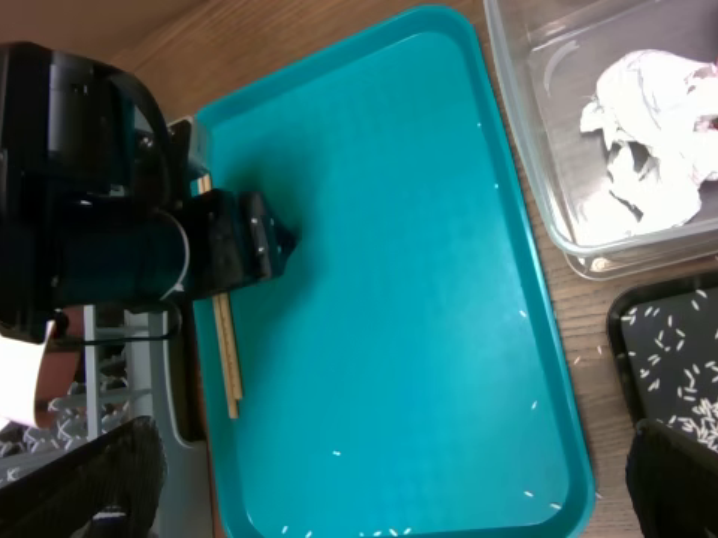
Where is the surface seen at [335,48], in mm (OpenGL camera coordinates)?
(-19, 189, -416)

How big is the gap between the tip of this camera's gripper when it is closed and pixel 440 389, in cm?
27.6

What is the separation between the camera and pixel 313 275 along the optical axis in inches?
16.47

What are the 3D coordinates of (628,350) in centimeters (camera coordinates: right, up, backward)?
(17.7, -5.3, -30.5)

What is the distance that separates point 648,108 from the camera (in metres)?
0.276

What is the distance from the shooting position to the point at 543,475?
1.054 ft

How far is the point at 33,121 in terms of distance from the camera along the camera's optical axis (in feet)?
0.750

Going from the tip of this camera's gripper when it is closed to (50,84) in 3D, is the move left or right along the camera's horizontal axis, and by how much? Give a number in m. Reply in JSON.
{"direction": "left", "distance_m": 0.149}

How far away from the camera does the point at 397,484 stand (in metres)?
0.367

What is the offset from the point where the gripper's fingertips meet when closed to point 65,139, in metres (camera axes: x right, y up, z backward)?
(-0.144, 0.095, -0.142)

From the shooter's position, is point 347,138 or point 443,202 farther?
point 347,138

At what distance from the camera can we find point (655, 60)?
265 mm

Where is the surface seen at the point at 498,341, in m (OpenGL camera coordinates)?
(0.101, -0.052, -0.344)

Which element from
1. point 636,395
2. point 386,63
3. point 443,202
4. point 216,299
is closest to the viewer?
point 636,395

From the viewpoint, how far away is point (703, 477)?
0.069 m

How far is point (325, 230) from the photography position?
0.417m

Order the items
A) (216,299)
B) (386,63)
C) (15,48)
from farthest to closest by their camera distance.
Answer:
(216,299)
(386,63)
(15,48)

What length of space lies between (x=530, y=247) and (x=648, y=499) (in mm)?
259

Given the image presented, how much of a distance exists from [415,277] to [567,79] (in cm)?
18.2

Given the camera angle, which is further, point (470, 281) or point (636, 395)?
point (470, 281)

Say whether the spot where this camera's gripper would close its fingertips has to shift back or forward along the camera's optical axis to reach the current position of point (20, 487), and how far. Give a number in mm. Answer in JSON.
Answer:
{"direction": "back", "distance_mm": 26}

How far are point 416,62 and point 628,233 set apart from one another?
0.706 ft

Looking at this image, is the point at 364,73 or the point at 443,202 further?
the point at 364,73

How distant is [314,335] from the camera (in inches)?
16.21

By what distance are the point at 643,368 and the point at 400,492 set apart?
196 millimetres

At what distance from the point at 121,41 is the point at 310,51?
251mm

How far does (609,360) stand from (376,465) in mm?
189
